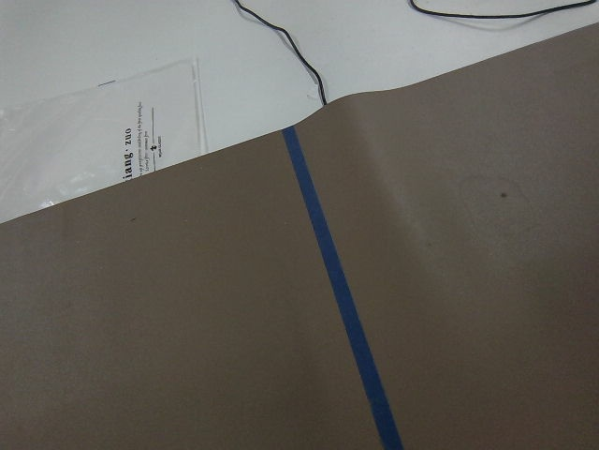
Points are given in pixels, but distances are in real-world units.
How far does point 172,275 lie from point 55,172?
30.7 cm

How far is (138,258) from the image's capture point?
317 mm

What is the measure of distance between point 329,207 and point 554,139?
16.1cm

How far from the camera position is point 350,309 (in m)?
0.27

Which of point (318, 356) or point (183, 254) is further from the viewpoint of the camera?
point (183, 254)

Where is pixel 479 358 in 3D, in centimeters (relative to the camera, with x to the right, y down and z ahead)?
(10.0, 7.3, 24.3)

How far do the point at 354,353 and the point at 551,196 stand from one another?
0.532ft

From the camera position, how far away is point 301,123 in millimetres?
345

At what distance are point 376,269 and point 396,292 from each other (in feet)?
0.06

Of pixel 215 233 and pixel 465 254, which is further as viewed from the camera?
pixel 215 233

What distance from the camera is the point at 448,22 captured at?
51.8 centimetres

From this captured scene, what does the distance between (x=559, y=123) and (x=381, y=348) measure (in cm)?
20.2

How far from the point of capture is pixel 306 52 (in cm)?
53.9

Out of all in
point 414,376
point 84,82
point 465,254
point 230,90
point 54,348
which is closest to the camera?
point 414,376

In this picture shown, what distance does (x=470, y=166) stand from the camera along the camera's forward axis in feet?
0.98

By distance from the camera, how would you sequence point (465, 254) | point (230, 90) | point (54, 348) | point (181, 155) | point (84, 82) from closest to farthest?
point (465, 254) → point (54, 348) → point (181, 155) → point (230, 90) → point (84, 82)

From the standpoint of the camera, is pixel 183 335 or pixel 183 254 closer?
pixel 183 335

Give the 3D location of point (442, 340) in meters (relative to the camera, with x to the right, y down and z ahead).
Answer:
(0.082, 0.065, 0.251)

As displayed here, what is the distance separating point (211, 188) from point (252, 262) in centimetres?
7.3

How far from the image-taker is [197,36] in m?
0.59

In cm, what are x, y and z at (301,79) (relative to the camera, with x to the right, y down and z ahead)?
(0.2, -17.6, 51.7)

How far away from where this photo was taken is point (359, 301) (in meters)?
0.27

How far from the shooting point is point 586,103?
0.31m
